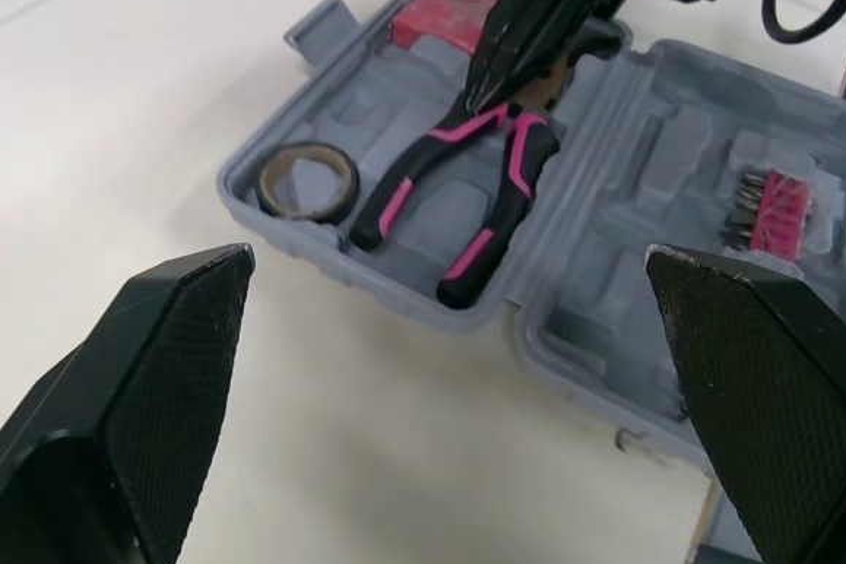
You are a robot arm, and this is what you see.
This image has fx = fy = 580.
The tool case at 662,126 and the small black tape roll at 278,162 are 7.0 inches apart.
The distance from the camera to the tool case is 10.6 inches.
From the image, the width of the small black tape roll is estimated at 1.7 inches.
